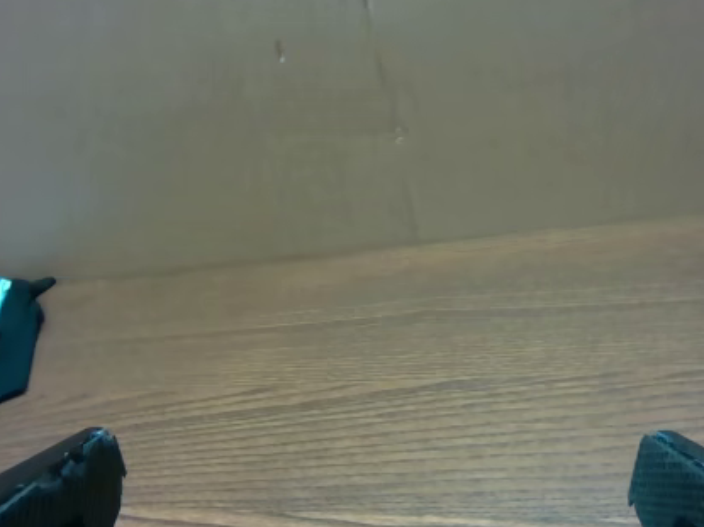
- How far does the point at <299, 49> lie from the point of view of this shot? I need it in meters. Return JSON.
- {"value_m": 0.561}
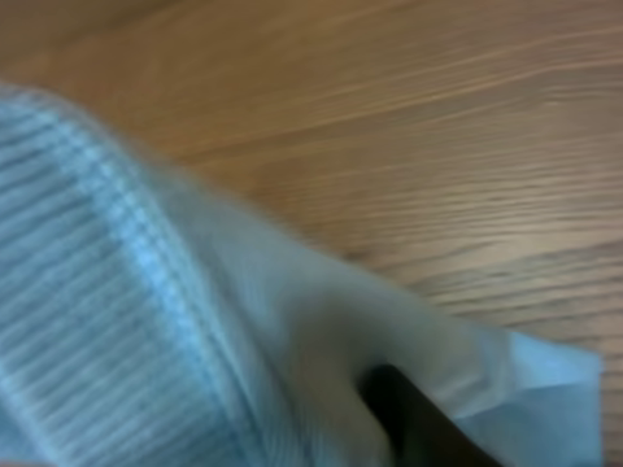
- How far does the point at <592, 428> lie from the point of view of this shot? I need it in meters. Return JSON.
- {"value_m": 0.206}
